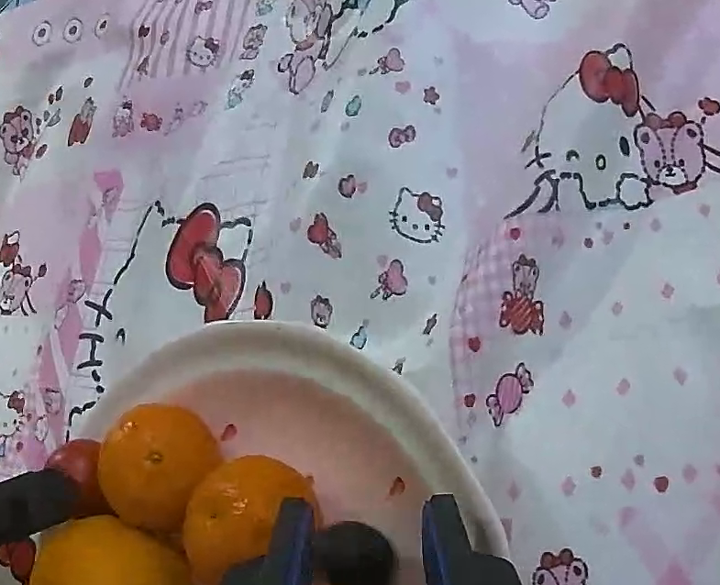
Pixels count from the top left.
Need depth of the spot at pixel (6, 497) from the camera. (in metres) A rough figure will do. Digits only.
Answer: 0.15
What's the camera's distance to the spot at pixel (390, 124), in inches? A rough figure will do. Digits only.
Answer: 7
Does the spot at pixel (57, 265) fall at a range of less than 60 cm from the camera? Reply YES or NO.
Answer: YES
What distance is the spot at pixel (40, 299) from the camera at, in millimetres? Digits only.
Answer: 267
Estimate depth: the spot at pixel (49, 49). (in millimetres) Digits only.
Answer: 322
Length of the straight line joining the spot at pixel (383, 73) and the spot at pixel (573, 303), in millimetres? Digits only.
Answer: 108
